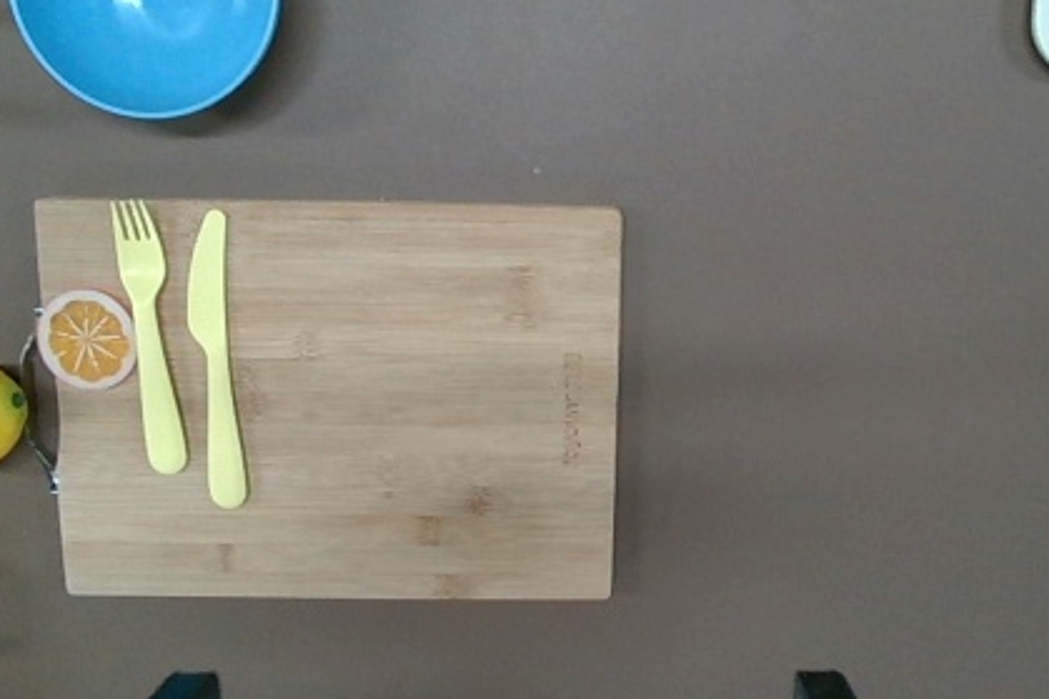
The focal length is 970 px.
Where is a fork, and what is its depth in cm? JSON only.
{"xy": [143, 266], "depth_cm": 54.3}
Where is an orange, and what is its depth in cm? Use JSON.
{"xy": [88, 329], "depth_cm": 55.0}
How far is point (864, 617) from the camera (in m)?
0.610
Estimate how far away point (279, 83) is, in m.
0.545
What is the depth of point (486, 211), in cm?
54.9
